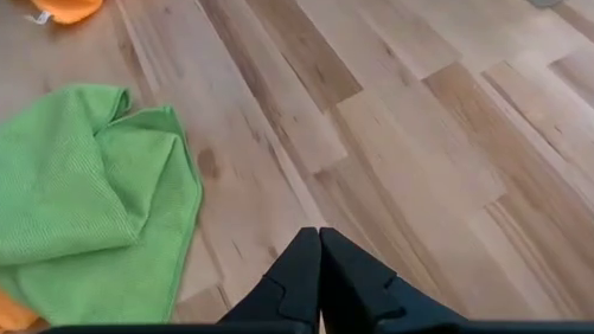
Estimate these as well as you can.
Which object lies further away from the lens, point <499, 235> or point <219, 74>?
point <219, 74>
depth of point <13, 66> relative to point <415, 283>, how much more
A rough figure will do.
roughly 178 millimetres
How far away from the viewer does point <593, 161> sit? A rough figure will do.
roughly 284 millimetres
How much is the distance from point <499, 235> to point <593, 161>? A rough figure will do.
roughly 90 millimetres
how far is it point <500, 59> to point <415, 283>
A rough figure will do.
roughly 207 millimetres
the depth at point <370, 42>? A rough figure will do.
roughly 368 millimetres
